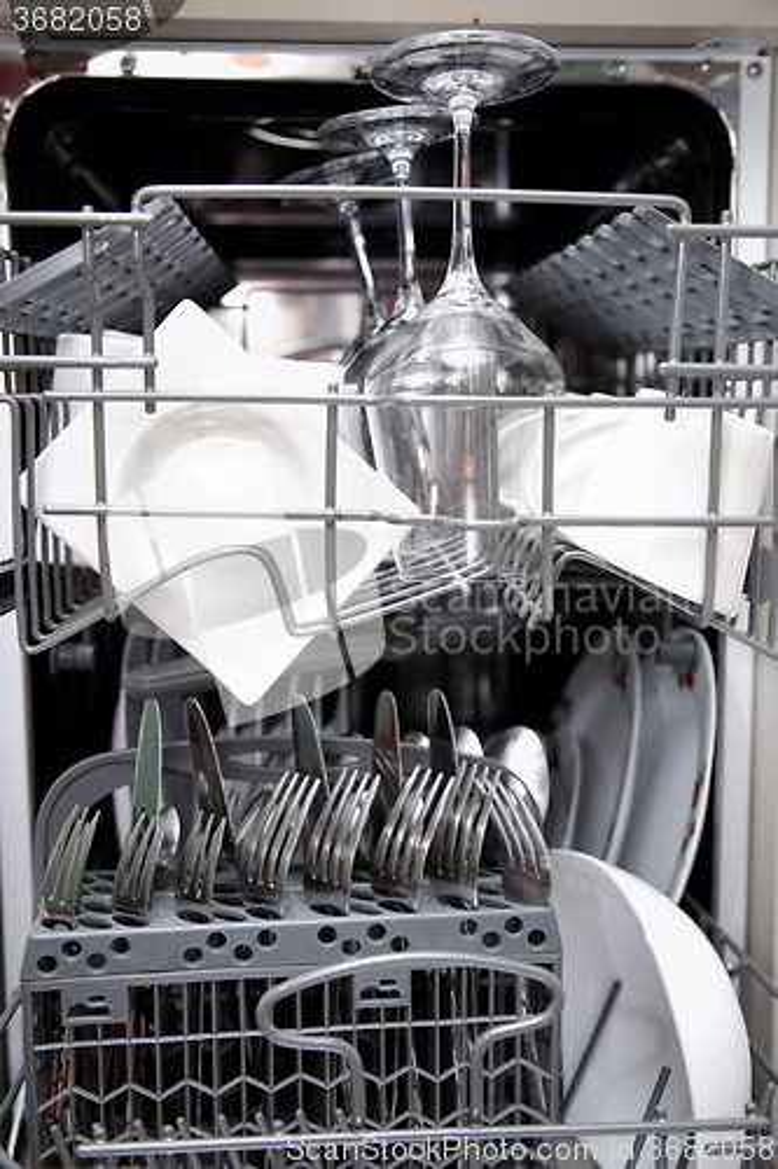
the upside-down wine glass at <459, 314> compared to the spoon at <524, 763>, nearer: The upside-down wine glass.
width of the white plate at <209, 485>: 10.8 centimeters.
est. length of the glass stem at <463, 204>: 7.6 centimeters.
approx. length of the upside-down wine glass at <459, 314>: 21.4 centimeters.
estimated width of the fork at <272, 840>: 2.3 centimeters.
